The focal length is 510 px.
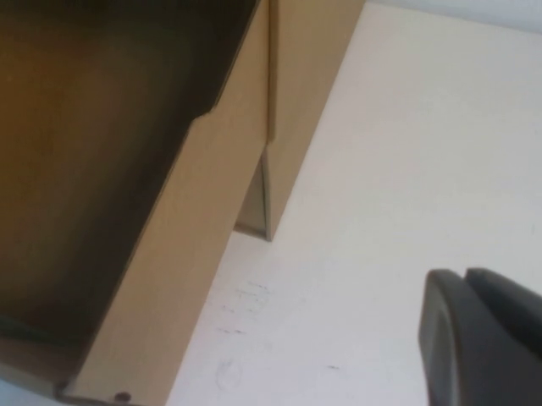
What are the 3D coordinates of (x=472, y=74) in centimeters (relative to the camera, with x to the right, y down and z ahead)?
(22.6, -14.7, 56.1)

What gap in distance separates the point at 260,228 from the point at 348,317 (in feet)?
0.35

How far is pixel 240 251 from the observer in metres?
0.46

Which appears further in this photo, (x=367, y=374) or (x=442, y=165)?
(x=442, y=165)

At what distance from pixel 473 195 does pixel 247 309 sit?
0.772 feet

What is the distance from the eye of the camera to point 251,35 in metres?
0.23

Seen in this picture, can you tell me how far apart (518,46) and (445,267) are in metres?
0.30

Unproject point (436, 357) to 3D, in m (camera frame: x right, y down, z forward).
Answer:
(0.035, 0.030, 0.105)

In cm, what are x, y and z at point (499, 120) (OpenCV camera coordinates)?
(23.9, -9.0, 52.5)

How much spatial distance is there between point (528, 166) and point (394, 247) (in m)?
0.16

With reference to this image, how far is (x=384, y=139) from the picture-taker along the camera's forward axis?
519mm

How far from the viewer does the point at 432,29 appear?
0.60 meters

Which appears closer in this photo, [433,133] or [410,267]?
[410,267]

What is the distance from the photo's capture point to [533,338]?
0.09m

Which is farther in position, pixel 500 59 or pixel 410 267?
pixel 500 59

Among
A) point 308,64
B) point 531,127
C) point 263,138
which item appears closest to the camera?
point 263,138

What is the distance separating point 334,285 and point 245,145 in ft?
0.67

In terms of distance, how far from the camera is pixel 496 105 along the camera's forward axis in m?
0.54

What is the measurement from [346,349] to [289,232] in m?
0.12

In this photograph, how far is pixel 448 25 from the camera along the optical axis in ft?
1.98

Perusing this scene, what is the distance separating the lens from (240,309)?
42.9 centimetres

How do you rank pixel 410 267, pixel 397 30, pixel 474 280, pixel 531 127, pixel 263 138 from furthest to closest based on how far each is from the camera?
1. pixel 397 30
2. pixel 531 127
3. pixel 410 267
4. pixel 263 138
5. pixel 474 280

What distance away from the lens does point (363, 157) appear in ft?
1.67
